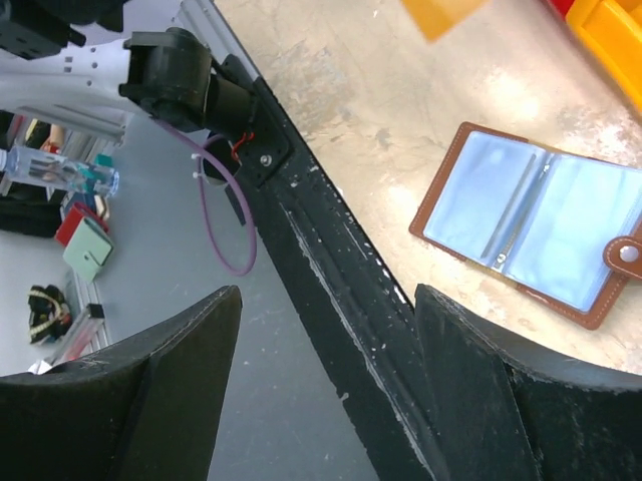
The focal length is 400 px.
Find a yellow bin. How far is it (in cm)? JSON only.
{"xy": [607, 25], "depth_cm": 23.6}
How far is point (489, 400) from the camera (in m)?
0.081
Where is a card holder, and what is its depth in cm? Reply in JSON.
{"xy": [536, 214], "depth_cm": 27.9}
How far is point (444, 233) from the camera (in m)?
0.318
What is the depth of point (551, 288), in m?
0.266
